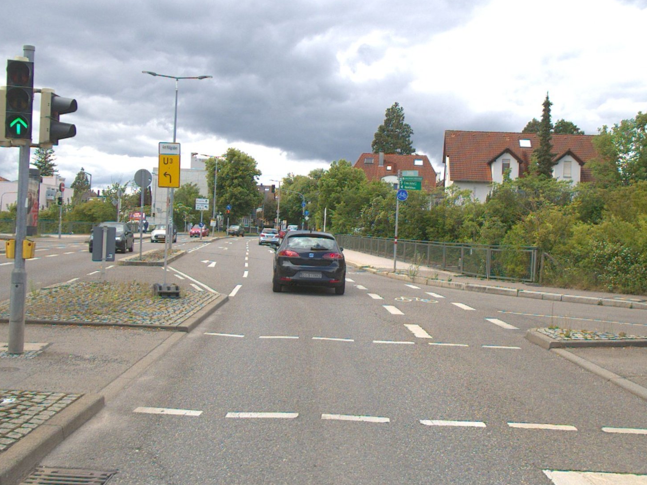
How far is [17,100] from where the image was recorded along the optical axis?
760cm

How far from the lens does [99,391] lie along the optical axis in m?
6.41

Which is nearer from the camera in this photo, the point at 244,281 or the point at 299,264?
the point at 299,264

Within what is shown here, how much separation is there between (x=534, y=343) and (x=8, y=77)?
7590mm

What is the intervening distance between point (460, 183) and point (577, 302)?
50.3 meters

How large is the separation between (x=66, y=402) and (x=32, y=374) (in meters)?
1.48

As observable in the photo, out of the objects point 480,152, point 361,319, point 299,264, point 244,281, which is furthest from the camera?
point 480,152

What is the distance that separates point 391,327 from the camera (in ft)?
37.1

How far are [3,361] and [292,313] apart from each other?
5916mm

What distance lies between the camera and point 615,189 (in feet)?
66.6

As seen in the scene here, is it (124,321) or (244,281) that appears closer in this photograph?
(124,321)

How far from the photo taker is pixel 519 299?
723 inches

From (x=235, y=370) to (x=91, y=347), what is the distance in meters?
2.00

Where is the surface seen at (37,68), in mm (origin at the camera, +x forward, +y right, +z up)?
(7688, -3075, 1778)

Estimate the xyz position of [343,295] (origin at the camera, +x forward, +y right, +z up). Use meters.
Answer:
(16.71, 0.47, -1.19)

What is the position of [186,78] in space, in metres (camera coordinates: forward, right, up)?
(35.24, -6.79, 7.70)

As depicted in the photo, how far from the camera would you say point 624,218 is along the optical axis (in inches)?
784

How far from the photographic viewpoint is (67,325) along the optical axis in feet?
33.0

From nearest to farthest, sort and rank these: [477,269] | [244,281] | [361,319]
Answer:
[361,319]
[244,281]
[477,269]

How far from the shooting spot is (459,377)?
7655 mm

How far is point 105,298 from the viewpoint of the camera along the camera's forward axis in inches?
502

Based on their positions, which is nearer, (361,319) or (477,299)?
(361,319)

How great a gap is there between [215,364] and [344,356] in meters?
1.63
